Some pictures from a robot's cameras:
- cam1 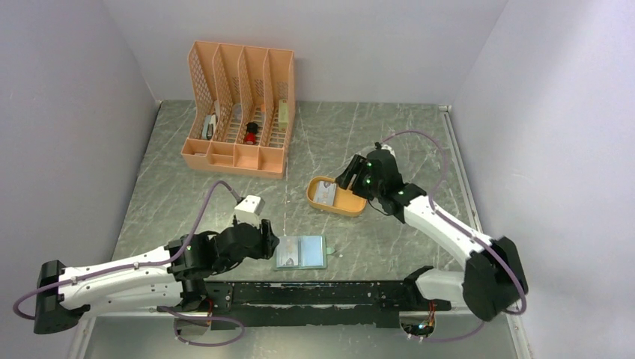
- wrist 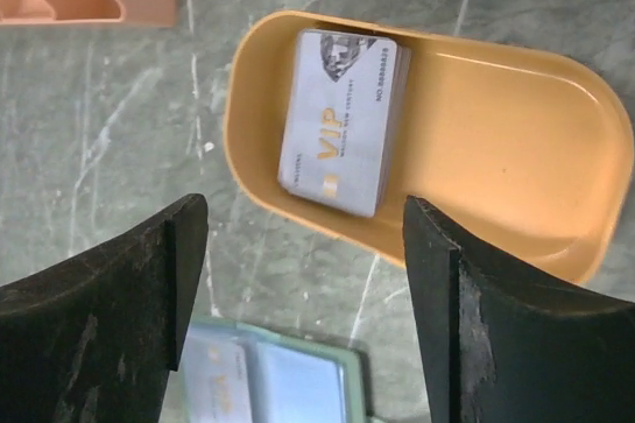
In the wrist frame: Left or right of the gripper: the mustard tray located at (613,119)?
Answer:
Right.
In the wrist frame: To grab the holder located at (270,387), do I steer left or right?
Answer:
Left.
